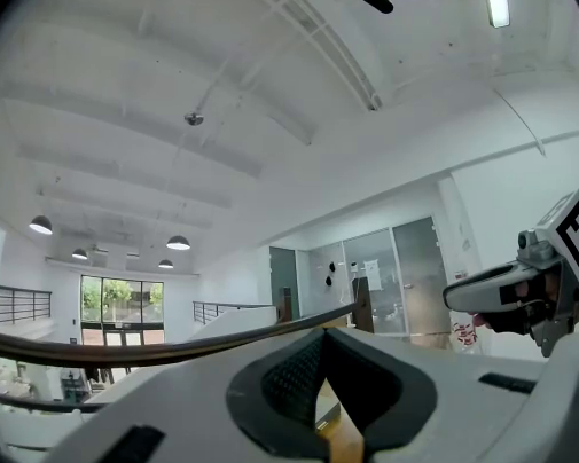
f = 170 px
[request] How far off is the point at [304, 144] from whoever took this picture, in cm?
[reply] Looks like 302.9 cm.
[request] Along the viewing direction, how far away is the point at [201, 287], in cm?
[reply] That's 673.4 cm.
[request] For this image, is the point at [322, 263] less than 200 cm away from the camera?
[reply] no
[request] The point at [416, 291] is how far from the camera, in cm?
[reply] About 286.5 cm from the camera.
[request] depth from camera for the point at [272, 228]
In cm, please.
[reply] It's about 329.6 cm away.
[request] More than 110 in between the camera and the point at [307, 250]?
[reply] yes
